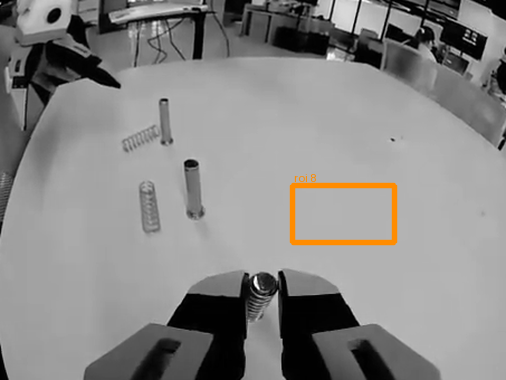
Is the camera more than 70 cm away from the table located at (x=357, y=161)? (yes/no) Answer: No.
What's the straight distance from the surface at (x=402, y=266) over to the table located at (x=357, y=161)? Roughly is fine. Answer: 16 cm.
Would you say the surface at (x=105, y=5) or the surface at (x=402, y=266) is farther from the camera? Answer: The surface at (x=105, y=5).
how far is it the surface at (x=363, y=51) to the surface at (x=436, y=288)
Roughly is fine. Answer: 464 cm.
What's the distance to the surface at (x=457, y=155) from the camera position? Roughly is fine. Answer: 38 cm.
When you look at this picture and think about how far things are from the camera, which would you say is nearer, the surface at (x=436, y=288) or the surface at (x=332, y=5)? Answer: The surface at (x=436, y=288).
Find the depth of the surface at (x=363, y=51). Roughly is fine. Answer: 349 cm.
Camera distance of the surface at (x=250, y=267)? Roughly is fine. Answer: 18 cm.
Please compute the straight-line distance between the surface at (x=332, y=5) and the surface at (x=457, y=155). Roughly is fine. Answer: 564 cm.
